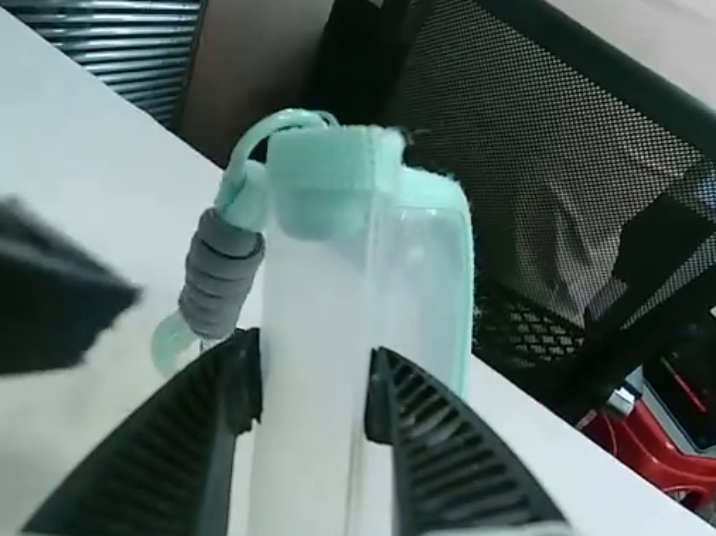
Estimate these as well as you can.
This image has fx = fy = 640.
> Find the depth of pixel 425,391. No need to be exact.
Maybe 11 centimetres.
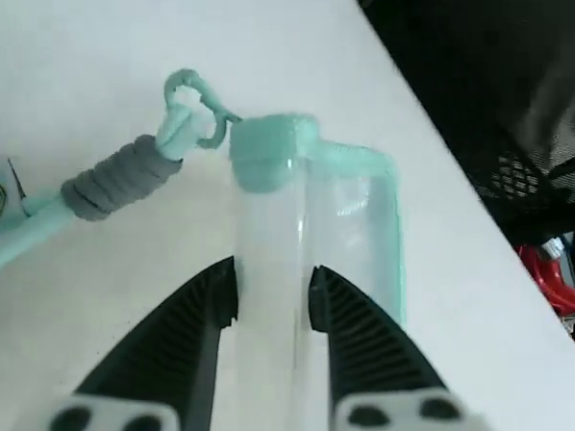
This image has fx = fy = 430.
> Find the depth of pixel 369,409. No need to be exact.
Maybe 8 centimetres.
